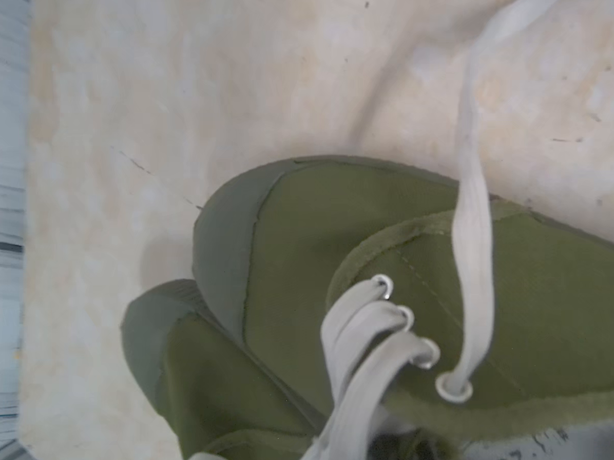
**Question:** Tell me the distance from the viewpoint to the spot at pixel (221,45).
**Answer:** It's roughly 18.3 centimetres from the lens.

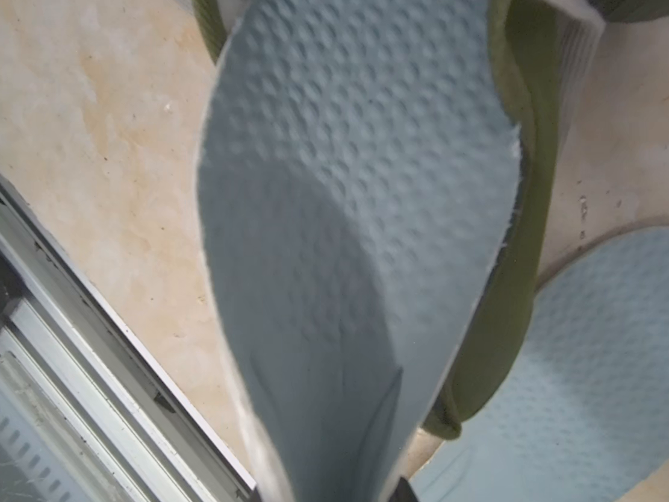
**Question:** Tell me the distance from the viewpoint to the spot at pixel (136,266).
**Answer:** It's roughly 23.6 centimetres from the lens.

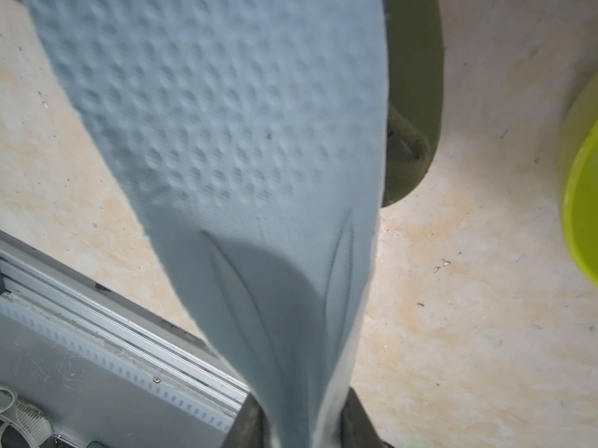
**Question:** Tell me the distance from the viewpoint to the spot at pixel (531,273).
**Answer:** It's roughly 17.3 centimetres from the lens.

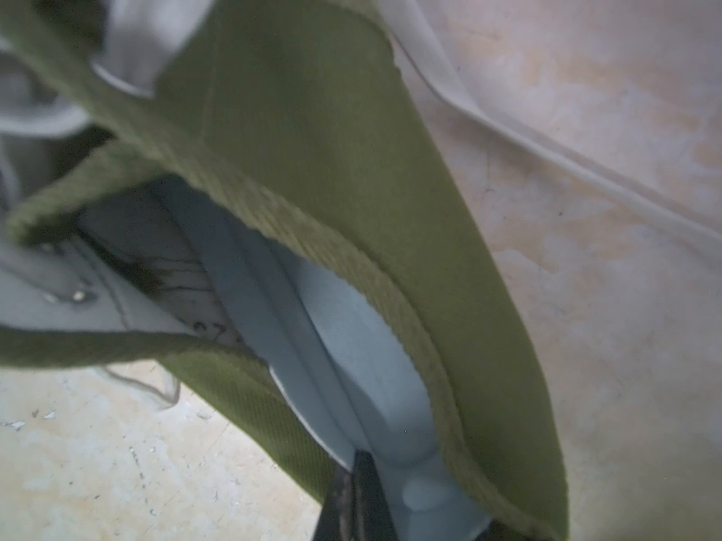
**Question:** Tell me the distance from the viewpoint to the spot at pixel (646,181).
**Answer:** It's roughly 10.5 centimetres from the lens.

